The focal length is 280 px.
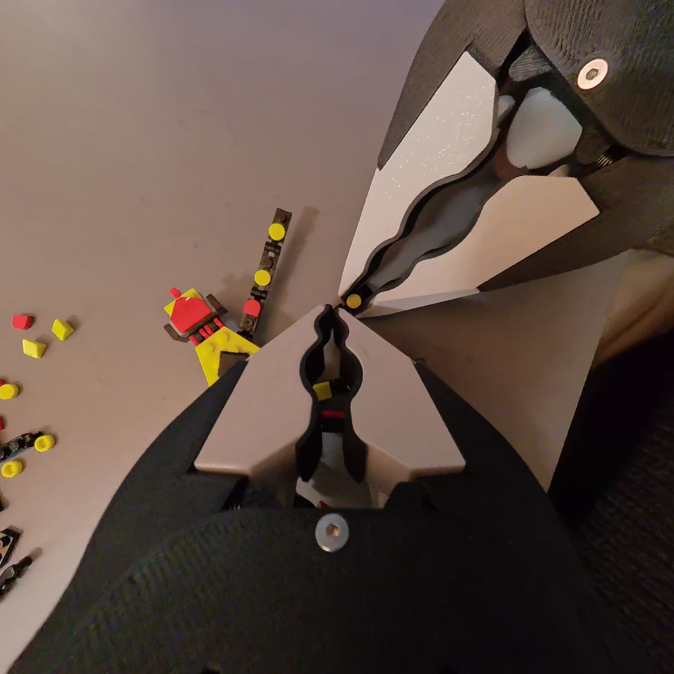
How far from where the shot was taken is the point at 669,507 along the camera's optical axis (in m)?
0.12

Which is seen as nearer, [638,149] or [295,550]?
[295,550]

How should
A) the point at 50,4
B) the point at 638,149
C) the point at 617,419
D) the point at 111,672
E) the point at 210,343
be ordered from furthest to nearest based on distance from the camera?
the point at 50,4, the point at 617,419, the point at 210,343, the point at 638,149, the point at 111,672

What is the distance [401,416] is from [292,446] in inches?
1.18

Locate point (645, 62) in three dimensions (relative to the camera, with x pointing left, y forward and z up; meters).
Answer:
(-0.074, 0.069, 0.066)

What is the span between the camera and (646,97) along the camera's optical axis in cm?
7.1

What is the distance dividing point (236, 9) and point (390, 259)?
190mm

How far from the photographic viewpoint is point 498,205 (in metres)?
0.10

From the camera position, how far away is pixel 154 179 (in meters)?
0.17

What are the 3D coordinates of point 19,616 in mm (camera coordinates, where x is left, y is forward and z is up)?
(157, 141, -138)

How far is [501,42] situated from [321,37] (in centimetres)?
15.6

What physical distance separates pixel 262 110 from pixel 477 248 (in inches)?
6.28

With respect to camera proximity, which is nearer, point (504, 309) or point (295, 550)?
point (295, 550)

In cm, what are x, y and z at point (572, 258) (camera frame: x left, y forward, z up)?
(-7.7, 9.3, 2.6)

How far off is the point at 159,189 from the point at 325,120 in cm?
10.8

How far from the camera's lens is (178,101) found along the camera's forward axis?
0.17 m

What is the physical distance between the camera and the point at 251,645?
39mm

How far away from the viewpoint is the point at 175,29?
18.0cm

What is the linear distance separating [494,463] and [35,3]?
0.35m

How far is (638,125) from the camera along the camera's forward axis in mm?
73

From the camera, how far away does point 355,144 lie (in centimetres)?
17.3

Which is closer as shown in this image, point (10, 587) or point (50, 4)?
point (10, 587)

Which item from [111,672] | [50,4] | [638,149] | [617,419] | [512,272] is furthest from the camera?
[50,4]
